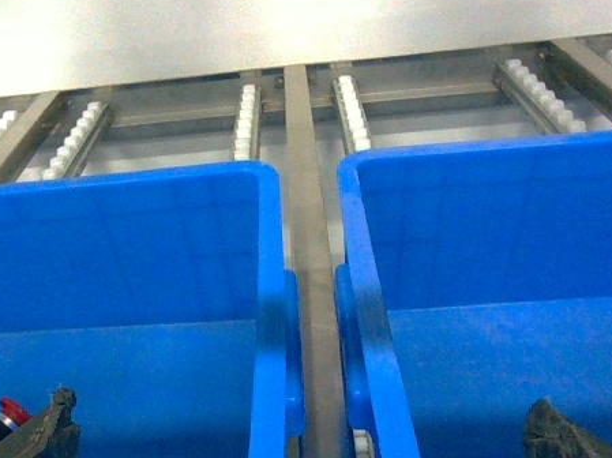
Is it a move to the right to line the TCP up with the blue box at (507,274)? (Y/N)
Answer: Y
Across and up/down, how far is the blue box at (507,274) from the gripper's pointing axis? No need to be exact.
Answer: 21 centimetres right and 14 centimetres down
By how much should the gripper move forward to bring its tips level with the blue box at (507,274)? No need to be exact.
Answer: about 34 centimetres
